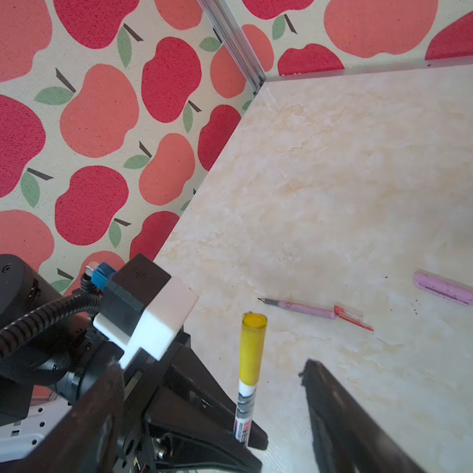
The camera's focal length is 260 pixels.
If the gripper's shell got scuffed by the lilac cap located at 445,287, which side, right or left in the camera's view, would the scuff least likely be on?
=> left
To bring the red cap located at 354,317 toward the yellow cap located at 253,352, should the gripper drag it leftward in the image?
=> yes
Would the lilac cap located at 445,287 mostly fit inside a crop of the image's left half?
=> no
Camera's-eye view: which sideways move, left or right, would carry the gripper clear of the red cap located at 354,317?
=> left
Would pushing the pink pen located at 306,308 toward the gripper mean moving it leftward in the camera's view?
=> yes
